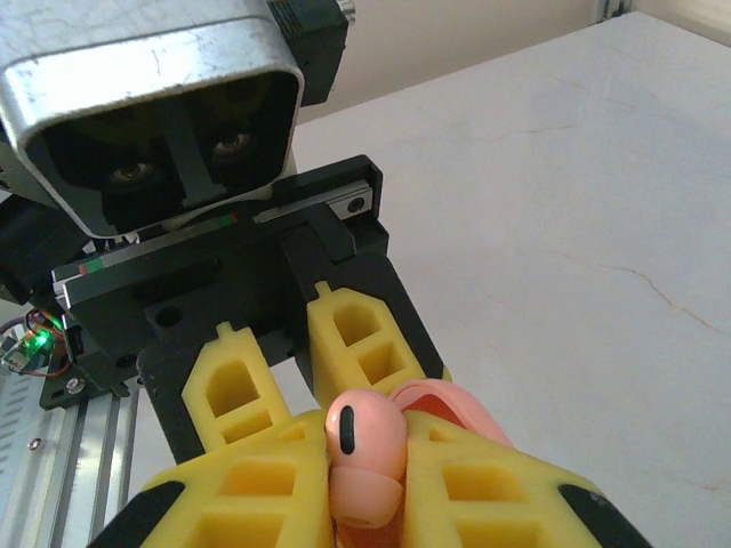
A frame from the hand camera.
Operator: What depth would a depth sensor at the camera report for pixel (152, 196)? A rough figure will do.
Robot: around 84 millimeters
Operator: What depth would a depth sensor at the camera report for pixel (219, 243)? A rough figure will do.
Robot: around 116 millimeters
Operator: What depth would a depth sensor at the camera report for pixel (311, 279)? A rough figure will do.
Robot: around 116 millimeters
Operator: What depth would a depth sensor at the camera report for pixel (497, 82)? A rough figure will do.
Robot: around 581 millimeters
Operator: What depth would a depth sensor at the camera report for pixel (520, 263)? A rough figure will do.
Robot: around 376 millimeters
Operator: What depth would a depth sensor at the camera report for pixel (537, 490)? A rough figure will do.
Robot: around 62 millimeters
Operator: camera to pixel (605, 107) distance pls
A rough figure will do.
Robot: around 495 millimeters
